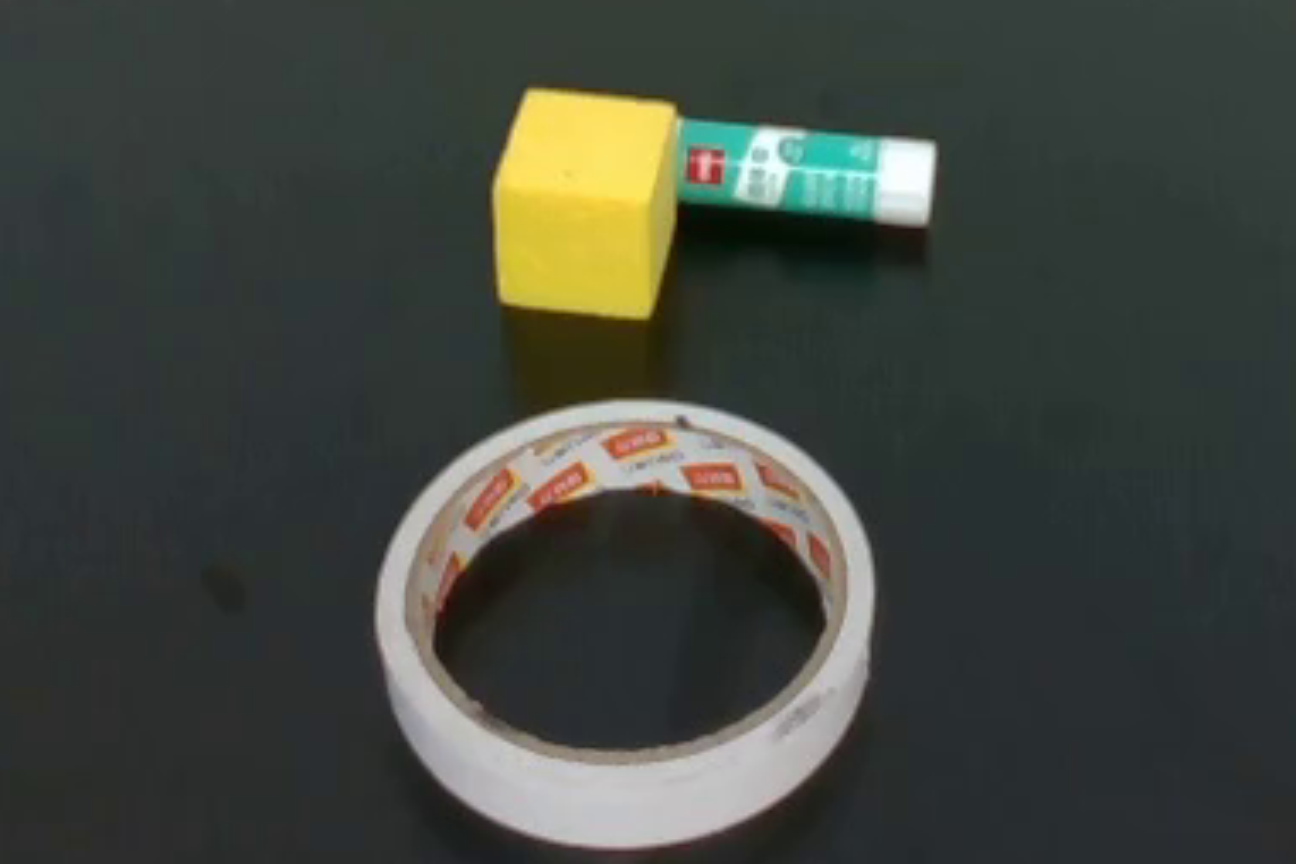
the tape roll at column 692, row 790 grasp width (centimeters) = 9.5
